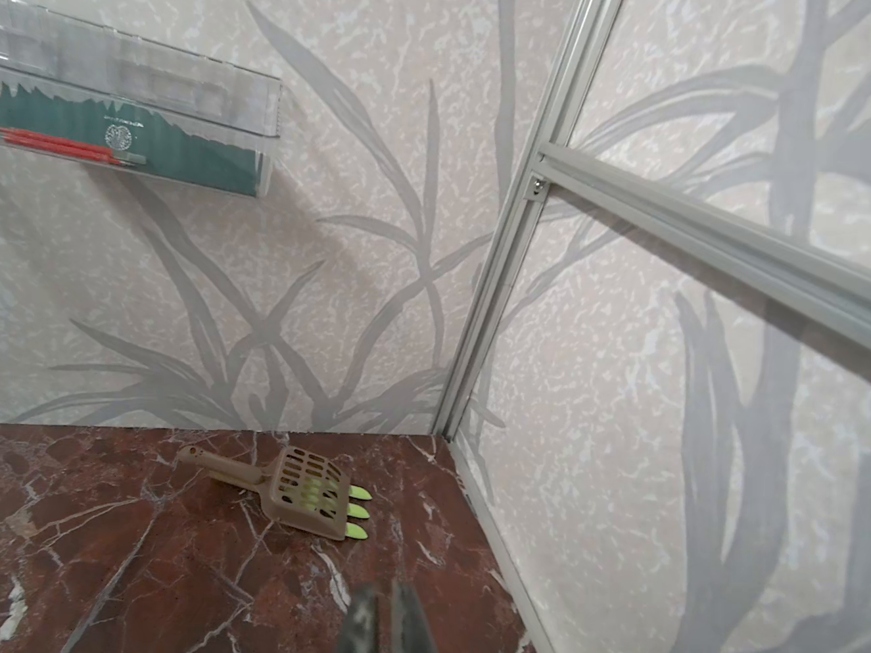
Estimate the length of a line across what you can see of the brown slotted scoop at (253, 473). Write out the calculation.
Physical span: about 21.7 cm
Endpoints: (185, 449), (366, 512)
Span in pixels = sqrt((366 - 185)^2 + (512 - 449)^2) = 192 px
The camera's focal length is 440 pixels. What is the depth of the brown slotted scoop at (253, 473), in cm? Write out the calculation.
Depth = focal length * physical span / span in pixels = 440 * 21.7 / 192 = 49.7 cm
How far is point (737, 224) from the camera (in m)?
0.293
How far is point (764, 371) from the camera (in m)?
0.304
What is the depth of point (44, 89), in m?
0.338
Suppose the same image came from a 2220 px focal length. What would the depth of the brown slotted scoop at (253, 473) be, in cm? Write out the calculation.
Depth = focal length * physical span / span in pixels = 2220 * 21.7 / 192 = 250.9 cm
